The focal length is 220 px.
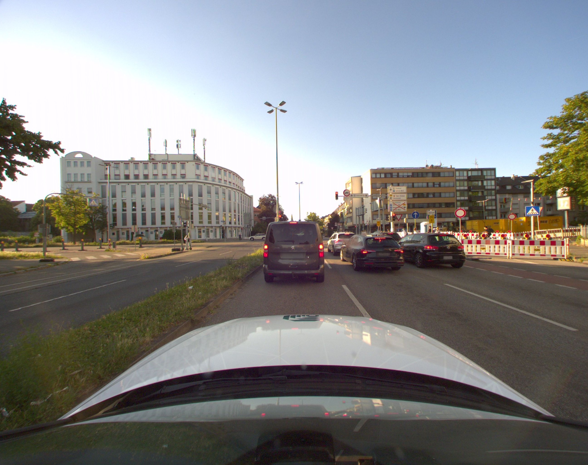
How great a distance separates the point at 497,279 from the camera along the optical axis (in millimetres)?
6913

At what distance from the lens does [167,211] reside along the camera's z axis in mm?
57704

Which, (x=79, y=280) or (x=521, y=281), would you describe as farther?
(x=79, y=280)

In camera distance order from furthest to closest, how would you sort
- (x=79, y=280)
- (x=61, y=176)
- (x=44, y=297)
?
(x=61, y=176), (x=79, y=280), (x=44, y=297)

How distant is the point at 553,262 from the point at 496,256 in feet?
7.95

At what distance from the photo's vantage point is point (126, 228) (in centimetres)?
5684

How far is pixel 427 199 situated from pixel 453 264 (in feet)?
194

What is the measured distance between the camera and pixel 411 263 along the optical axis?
1030 cm

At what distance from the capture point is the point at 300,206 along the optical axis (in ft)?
187

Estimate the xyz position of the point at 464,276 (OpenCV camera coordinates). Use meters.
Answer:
(5.54, 1.49, 7.34)

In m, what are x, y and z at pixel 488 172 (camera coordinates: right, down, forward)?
(52.66, -16.01, 60.97)

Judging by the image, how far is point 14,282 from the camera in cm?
883

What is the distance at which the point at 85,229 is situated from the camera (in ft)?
171

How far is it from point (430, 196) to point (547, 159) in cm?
4875

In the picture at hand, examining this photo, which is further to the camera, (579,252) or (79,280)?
(579,252)

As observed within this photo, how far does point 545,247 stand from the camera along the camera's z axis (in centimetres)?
1383

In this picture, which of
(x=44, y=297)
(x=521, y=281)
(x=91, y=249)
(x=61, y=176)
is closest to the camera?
(x=44, y=297)

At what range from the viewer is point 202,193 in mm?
59552

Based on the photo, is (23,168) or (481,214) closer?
(23,168)

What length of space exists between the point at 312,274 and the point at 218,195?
205 feet

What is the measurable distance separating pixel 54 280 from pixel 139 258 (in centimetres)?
949

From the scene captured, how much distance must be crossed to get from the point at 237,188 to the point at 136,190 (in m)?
26.8

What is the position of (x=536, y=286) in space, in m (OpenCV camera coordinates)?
(6.50, 1.48, 5.99)
